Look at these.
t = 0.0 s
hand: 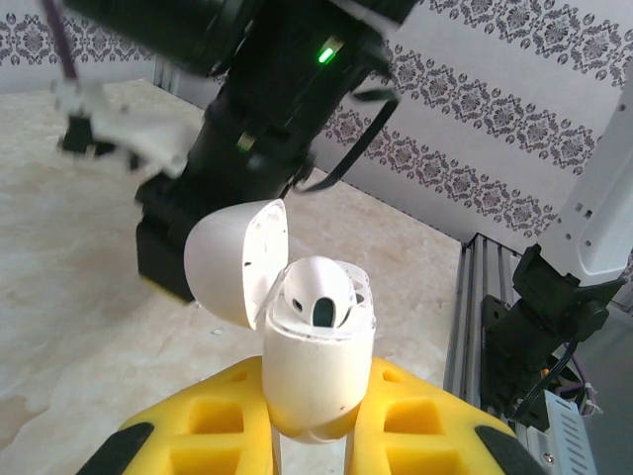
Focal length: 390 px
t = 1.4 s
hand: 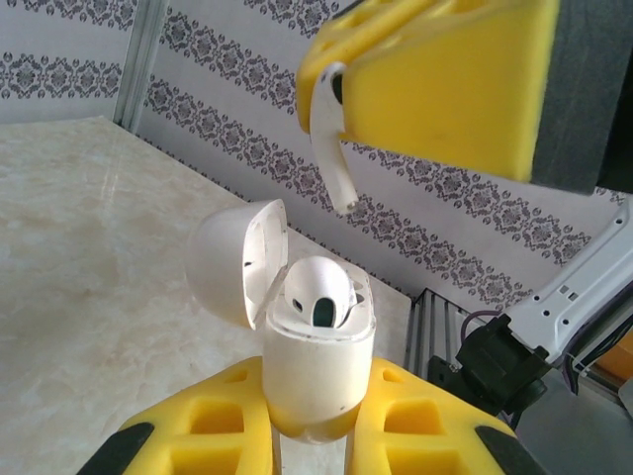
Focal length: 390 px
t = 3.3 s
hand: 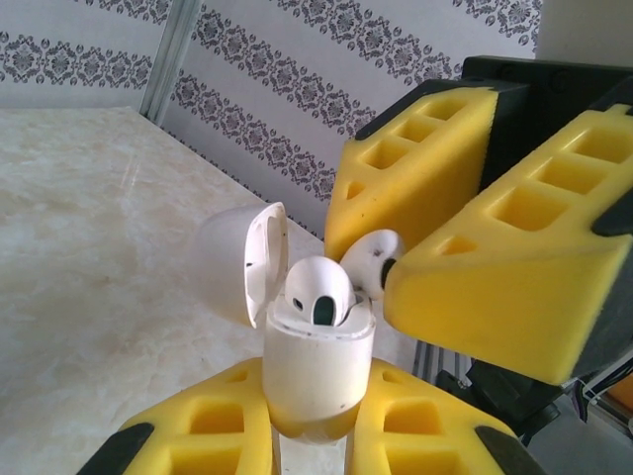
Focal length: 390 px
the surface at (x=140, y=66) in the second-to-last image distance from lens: 0.783 metres
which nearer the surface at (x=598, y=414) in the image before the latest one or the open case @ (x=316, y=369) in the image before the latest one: the open case @ (x=316, y=369) in the image before the latest one
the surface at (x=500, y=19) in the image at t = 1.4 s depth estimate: 0.066 metres
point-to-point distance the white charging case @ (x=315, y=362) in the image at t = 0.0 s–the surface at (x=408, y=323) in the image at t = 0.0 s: 0.419 metres
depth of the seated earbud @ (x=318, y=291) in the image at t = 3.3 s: 0.068 metres
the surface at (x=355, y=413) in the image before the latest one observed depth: 0.069 metres
